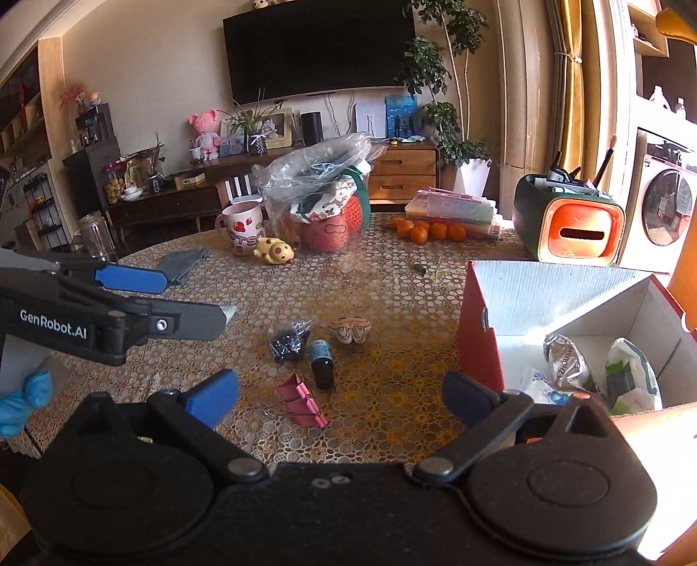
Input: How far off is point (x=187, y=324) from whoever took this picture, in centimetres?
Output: 15.1
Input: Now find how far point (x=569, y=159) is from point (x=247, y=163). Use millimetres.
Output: 1905
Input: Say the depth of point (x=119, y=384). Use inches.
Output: 14.6
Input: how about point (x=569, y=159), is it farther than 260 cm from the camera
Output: No.
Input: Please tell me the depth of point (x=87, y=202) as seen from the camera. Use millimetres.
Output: 2107
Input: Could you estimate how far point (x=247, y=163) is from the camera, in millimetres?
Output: 1933
